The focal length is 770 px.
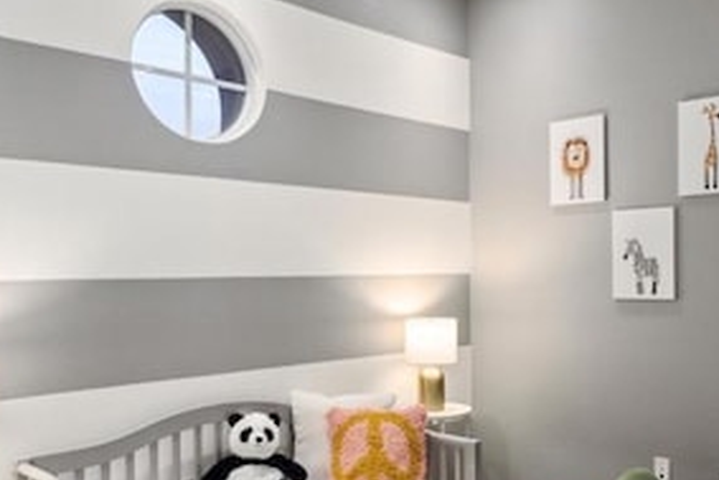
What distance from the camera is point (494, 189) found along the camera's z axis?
13.7 ft

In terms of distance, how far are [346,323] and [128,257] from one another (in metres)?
1.09

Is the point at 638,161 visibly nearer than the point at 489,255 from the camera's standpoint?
Yes

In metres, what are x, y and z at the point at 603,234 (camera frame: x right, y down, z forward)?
(1.20, -0.02, 3.65)

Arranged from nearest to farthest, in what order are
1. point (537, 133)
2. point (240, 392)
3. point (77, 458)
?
point (77, 458) < point (240, 392) < point (537, 133)

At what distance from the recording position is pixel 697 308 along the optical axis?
3254 millimetres

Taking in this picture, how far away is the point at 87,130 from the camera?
2.95 m

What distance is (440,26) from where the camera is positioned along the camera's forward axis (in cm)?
420

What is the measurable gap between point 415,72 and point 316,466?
206 cm

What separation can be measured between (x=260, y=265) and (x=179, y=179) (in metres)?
0.50

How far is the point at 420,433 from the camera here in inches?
123

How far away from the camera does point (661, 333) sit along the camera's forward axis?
11.1ft

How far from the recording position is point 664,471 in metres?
3.34

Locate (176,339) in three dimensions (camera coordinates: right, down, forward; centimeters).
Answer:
(-69, 39, 312)

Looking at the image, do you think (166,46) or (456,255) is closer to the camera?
(166,46)

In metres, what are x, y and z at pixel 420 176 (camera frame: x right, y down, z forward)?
(0.34, -0.33, 4.06)

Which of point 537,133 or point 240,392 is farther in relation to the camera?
point 537,133

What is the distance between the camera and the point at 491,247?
419cm

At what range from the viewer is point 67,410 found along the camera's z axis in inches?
112

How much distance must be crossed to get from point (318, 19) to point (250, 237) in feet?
3.54

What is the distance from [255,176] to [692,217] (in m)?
1.93

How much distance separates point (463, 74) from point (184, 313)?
2.09 m

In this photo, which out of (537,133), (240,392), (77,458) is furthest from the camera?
(537,133)
